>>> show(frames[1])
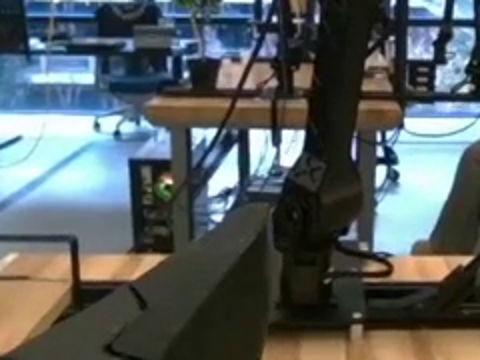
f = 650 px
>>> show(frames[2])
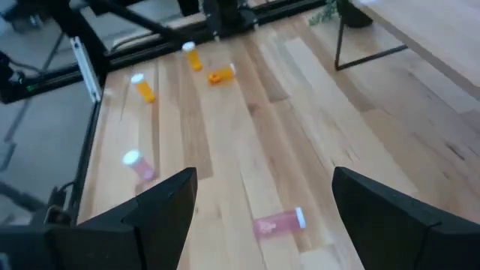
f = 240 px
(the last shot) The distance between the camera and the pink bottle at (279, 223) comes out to 0.32 metres.
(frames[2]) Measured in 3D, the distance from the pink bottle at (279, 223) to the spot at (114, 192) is 0.28 metres.
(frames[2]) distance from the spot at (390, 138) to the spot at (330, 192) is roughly 0.13 metres
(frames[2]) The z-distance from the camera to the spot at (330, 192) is 0.34 metres.
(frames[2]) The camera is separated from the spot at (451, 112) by 0.38 metres.
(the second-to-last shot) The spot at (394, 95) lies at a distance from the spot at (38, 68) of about 3.05 metres.
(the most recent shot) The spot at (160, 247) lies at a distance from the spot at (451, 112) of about 0.47 metres.
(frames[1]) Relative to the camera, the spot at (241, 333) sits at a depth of 0.09 metres.
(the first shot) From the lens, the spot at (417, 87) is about 2.36 metres away.
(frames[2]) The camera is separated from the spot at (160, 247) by 0.07 metres.
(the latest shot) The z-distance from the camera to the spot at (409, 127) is 0.37 metres.
